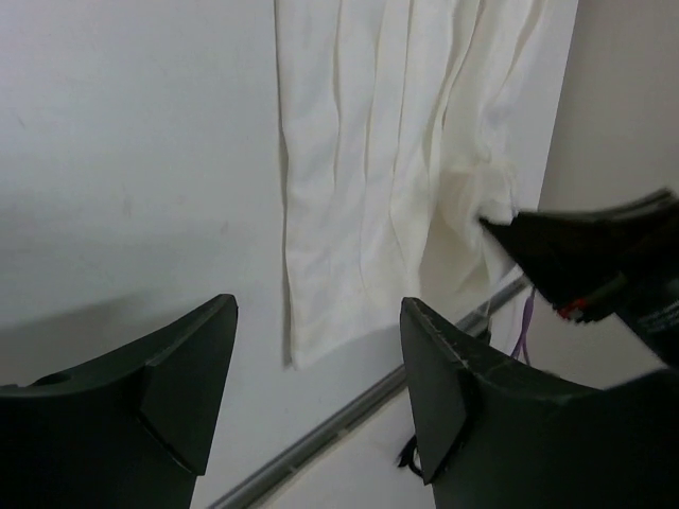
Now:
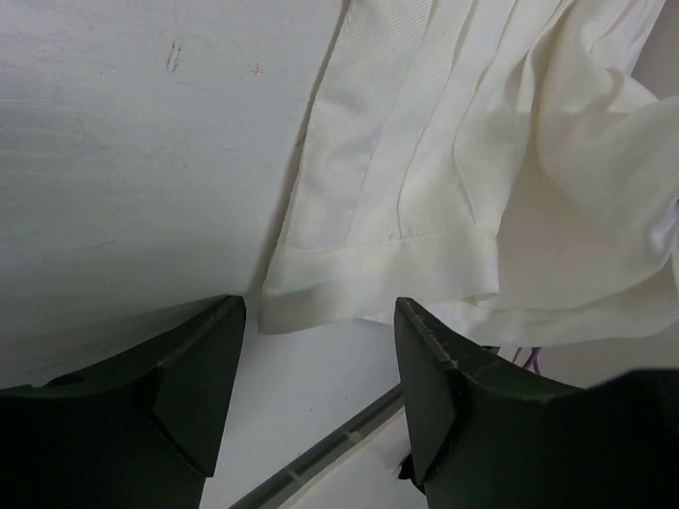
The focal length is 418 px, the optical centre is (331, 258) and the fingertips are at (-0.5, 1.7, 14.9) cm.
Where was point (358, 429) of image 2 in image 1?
[347, 427]
